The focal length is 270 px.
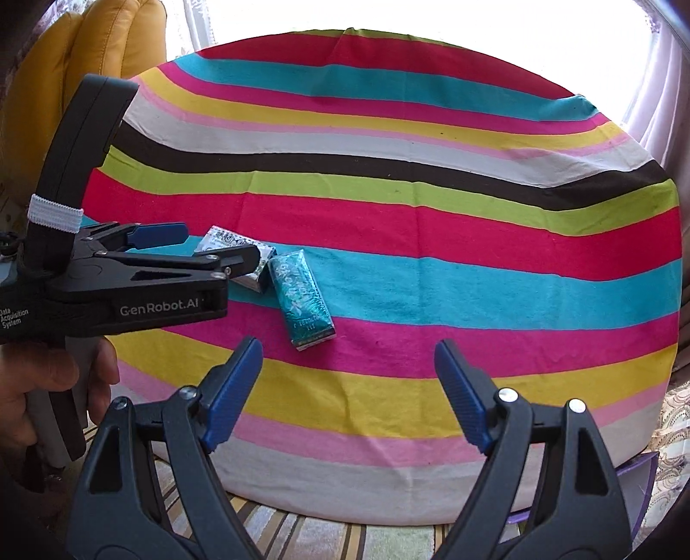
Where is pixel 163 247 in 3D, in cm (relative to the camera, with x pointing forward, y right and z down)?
(24.0, -20.4, -2.2)

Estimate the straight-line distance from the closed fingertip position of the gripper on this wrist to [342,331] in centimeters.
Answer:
6.9

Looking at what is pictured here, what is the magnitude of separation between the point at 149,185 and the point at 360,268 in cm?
32.7

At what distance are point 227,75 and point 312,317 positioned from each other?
49.1 cm

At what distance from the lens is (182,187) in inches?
11.56

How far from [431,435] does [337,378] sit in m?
0.081

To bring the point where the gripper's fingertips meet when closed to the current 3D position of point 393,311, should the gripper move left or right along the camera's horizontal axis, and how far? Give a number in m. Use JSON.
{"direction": "right", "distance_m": 0.034}

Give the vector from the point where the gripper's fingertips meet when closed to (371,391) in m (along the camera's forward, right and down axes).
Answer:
(0.044, 0.015, 0.051)

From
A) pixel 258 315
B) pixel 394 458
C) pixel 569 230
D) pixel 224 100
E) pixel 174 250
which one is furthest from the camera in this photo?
pixel 224 100

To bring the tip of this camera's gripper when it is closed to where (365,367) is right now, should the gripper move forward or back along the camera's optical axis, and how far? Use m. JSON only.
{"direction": "forward", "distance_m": 0.053}

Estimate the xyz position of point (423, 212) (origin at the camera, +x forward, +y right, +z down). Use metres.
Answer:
(0.265, 0.077, -0.058)

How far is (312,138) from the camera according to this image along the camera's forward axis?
345 mm

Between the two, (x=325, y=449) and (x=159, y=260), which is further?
(x=325, y=449)

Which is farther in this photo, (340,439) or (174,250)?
(174,250)

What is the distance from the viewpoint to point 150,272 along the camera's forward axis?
0.089 m

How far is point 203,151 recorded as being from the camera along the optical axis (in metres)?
0.330

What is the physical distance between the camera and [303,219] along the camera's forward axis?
258 millimetres

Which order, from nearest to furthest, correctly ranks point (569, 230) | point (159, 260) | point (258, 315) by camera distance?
point (159, 260)
point (258, 315)
point (569, 230)

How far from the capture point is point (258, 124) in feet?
1.197

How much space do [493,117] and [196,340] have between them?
532mm

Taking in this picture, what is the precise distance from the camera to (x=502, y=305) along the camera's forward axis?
0.207 m

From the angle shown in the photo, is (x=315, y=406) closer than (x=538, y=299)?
Yes

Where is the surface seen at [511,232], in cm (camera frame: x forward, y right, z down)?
(25.4, 18.1, -4.0)

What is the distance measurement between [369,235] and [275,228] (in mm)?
92

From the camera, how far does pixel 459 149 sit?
341 millimetres

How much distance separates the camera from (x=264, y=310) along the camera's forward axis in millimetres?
205
